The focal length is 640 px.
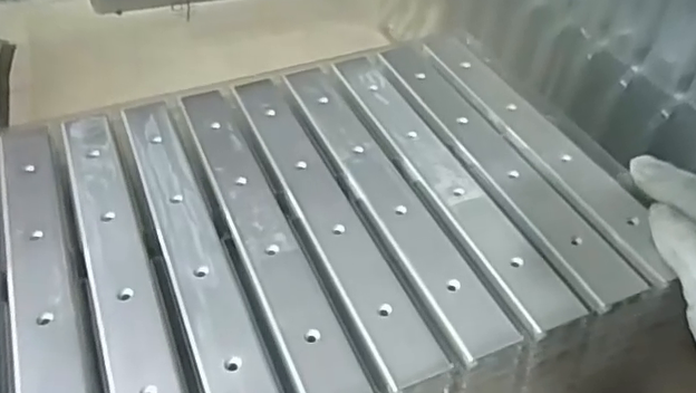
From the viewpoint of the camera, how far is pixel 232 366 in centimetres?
29.6

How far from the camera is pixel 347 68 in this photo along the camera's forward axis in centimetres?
47.0

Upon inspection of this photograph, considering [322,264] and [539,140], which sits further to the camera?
[539,140]

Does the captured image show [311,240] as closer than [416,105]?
Yes

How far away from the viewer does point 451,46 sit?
490 mm

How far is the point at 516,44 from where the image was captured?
0.516m

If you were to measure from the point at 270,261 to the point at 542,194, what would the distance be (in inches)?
6.47

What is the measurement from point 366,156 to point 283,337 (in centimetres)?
13.8

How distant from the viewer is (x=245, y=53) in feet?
2.319

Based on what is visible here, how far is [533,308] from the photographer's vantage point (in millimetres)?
320

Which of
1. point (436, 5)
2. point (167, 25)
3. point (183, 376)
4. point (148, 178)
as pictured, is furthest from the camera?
point (167, 25)

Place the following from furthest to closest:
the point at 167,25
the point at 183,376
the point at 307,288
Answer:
the point at 167,25 > the point at 307,288 > the point at 183,376

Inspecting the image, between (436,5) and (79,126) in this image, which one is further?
(436,5)

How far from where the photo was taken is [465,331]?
31.0cm

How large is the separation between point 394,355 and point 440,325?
0.029 m

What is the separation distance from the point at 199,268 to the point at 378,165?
12.7cm

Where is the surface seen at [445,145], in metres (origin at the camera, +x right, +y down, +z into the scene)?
(0.062, -0.032, 0.406)

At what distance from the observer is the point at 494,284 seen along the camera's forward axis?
32.9 cm

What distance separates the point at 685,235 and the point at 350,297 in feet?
0.563

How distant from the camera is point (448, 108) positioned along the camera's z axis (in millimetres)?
435

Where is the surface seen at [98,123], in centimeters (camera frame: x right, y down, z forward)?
(-16.2, -4.7, 41.5)

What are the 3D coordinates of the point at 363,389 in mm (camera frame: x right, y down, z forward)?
(7, 87, 288)

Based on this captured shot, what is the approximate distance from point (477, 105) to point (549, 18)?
111mm
